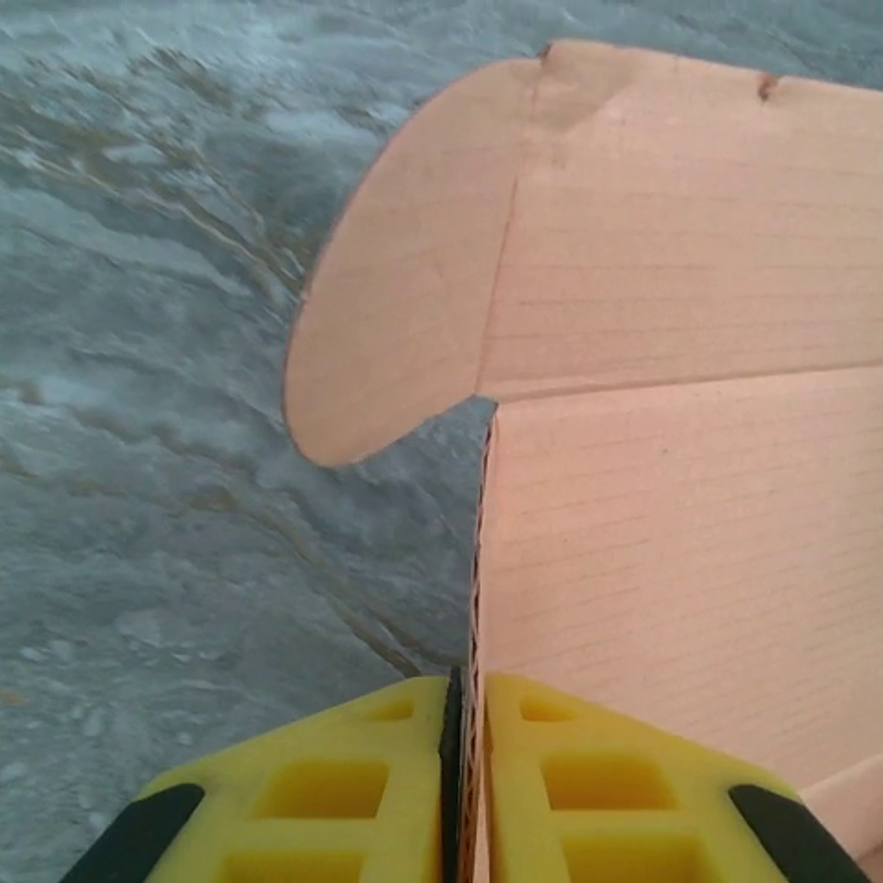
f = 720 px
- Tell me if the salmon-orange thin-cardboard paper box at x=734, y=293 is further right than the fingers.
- yes
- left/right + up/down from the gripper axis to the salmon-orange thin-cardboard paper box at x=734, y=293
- Move the gripper 3.6 cm right and 4.8 cm up.
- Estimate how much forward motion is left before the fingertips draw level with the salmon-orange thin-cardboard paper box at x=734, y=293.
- Around 2.8 cm forward.
